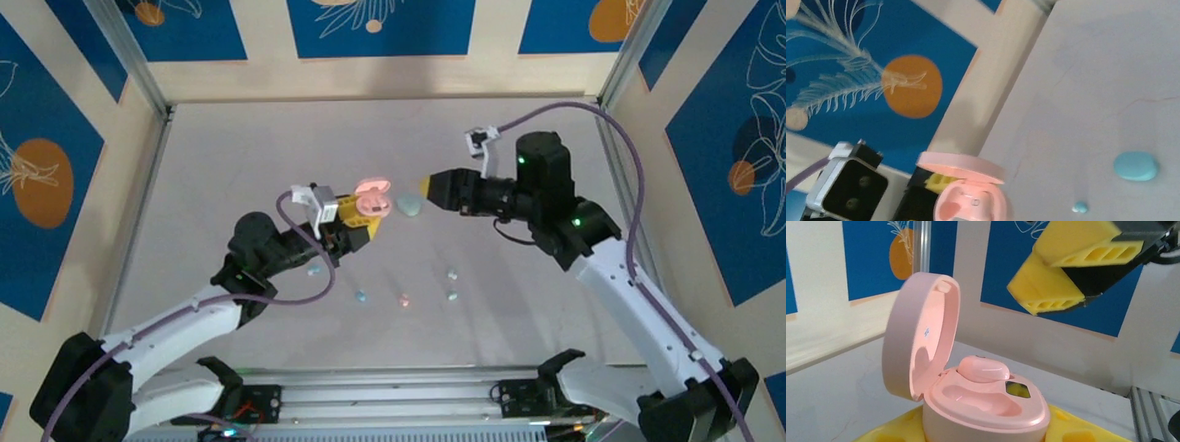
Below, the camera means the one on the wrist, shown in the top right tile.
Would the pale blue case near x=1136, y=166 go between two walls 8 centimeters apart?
Yes
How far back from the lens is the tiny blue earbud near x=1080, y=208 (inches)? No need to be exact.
The tiny blue earbud near x=1080, y=208 sits about 17 inches away.
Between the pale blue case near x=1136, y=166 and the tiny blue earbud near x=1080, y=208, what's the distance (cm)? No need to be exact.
Roughly 11 centimeters.
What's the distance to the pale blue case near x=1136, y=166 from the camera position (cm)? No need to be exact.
That's 38 centimeters.
